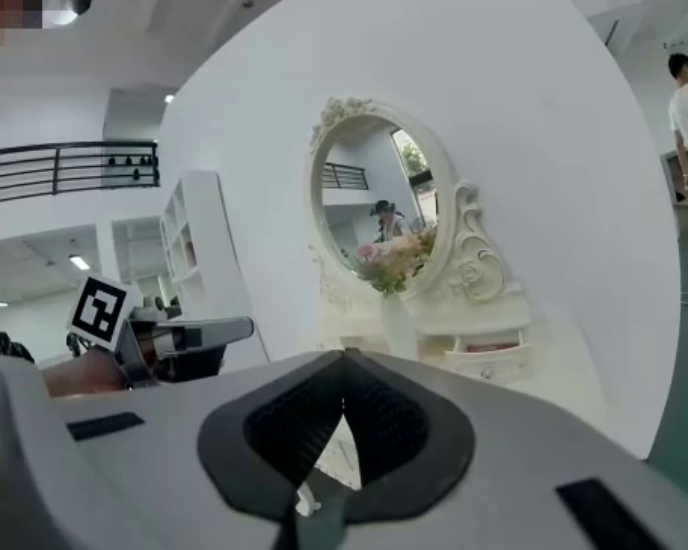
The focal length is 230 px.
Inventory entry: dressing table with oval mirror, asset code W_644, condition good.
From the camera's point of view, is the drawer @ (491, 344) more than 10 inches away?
yep
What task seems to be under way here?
A gripper seems to be working at a dressing table with an open drawer, though the exact task isn't clear.
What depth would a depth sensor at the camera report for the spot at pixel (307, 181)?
approximately 31.9 inches
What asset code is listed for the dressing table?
W_644
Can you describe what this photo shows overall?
A wide-angle view past a gripper's dark jaws shows an ornate cream dressing table with an oval mirror against a white wall. A vase of flowers stands in front of the mirror, and a drawer is partly open. To the left are another gripper-like device with a black-and-white square marker, a white shelf and a railed upper level, and a person is partly visible at the right edge.
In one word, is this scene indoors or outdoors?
Indoors
